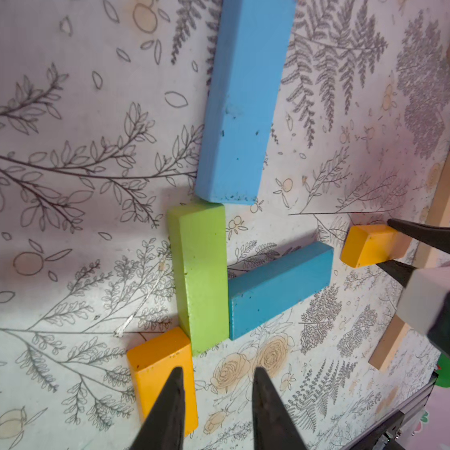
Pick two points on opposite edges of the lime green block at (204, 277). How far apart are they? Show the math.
Actual size ≈ 2.6 cm
Edge pixels: (174, 279), (227, 276)
Apparent size = √((227 - 174)² + (279 - 276)²) = 53 px
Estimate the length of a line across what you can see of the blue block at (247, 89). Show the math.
Actual size ≈ 3.0 cm
Edge pixels: (211, 83), (277, 94)
Apparent size = √((277 - 211)² + (94 - 83)²) = 67 px
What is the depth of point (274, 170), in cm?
15.2
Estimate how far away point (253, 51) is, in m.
0.108
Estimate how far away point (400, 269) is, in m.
0.228
